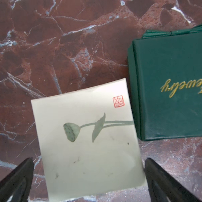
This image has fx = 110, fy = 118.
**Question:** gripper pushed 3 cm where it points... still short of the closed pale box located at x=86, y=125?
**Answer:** No.

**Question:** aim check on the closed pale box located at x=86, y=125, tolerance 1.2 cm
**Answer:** No.

